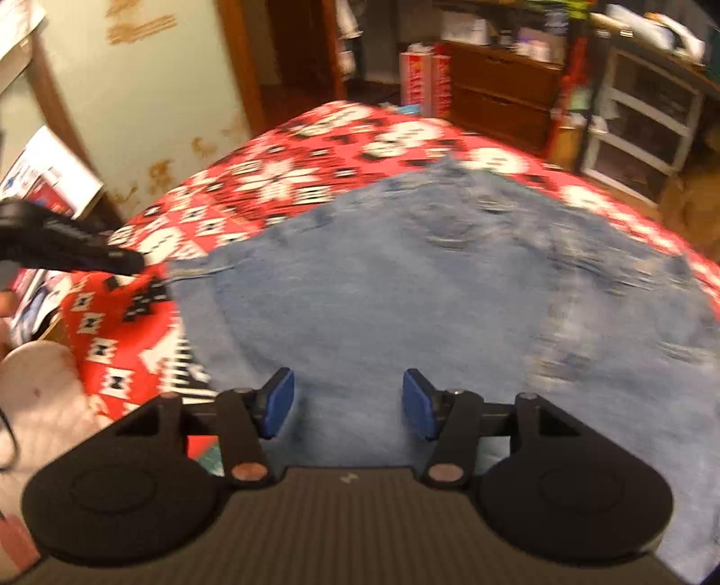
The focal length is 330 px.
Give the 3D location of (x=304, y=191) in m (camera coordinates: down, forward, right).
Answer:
(-0.114, 0.364, -0.047)

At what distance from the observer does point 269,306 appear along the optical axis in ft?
0.838

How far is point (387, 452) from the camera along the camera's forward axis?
7.02 inches

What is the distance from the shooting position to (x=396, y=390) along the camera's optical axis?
0.202 m

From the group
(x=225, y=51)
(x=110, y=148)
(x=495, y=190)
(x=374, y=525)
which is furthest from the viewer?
(x=225, y=51)

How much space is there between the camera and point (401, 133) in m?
0.440

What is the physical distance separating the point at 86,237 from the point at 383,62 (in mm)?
2150

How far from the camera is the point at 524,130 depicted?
1.134 meters

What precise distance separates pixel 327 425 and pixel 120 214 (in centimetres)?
129.7

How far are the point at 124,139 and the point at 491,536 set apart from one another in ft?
4.482

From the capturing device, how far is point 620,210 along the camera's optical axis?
30.8 centimetres

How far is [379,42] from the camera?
5.386ft

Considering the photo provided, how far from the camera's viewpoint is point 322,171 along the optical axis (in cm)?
38.9

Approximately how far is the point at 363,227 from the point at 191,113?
47.53 inches

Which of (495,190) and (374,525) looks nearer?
(374,525)

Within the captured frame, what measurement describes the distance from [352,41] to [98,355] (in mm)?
1735

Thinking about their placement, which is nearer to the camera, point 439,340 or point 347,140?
point 439,340

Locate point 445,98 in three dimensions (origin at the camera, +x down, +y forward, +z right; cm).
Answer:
(-95.6, 139.4, 48.7)

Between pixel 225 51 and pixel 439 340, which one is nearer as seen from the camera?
pixel 439 340

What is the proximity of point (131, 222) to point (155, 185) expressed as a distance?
0.956 meters

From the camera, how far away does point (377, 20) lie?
1524 mm

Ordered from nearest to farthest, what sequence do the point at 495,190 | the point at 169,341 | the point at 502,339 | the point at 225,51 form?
the point at 502,339, the point at 169,341, the point at 495,190, the point at 225,51

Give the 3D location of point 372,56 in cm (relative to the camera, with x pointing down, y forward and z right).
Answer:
(-150.5, 174.2, 16.5)
